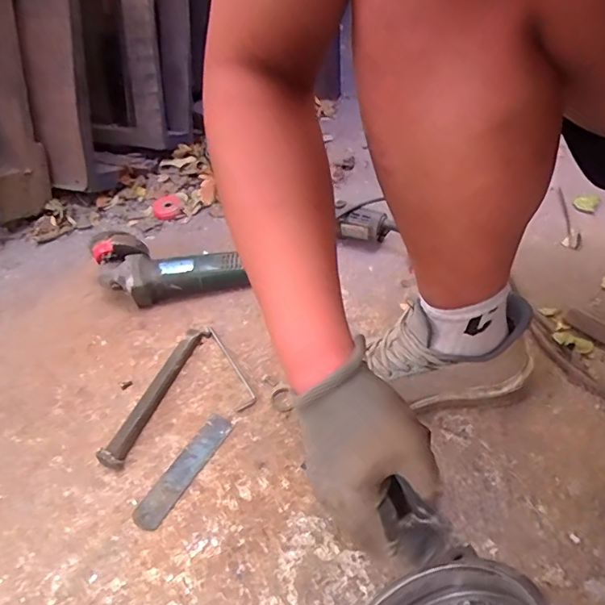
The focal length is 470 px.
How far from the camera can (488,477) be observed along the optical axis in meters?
0.55

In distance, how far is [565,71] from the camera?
0.29m

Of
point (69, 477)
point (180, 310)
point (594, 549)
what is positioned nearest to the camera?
point (594, 549)

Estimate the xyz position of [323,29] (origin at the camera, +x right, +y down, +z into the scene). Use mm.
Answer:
(15, -203, 350)

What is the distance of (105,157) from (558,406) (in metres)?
1.17

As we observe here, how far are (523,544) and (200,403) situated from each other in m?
0.42

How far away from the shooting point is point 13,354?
2.541ft

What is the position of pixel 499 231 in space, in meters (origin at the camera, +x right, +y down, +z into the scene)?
(0.161, -0.058, 0.385)

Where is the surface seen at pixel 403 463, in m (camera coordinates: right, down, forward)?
(0.067, 0.107, 0.313)

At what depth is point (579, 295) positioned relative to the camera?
2.446ft

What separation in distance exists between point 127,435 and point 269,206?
1.378ft

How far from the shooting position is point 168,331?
0.78 metres

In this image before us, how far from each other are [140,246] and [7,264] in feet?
1.23

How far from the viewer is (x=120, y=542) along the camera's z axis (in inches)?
20.99

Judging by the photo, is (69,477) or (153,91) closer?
(69,477)

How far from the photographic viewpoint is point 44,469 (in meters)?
0.61

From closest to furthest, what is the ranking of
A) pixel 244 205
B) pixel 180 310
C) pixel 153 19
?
pixel 244 205 < pixel 180 310 < pixel 153 19

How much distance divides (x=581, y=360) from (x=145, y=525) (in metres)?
0.60

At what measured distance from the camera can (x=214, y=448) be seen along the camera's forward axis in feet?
2.00

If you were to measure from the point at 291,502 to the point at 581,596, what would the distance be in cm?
30.2

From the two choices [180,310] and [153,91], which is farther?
[153,91]

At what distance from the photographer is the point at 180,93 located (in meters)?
1.18
